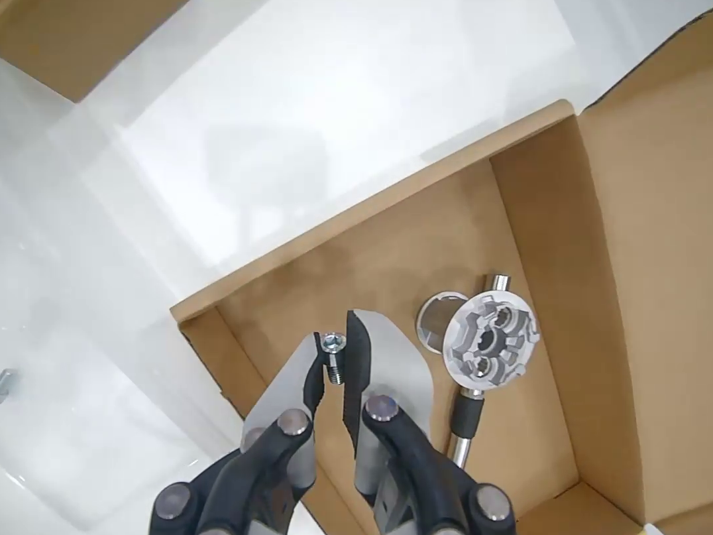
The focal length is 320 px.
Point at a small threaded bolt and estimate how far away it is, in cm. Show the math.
Pixel: (332, 341)
Edge pixels: (333, 332), (333, 384)
Apparent span = 384 − 332 = 52 px
Real span ≈ 1.9 cm
Distance = focal length × real span / apparent span = 320 × 1.9 / 52 = 11.7 cm
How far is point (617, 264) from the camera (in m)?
0.170
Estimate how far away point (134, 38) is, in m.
0.145
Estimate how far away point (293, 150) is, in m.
0.191
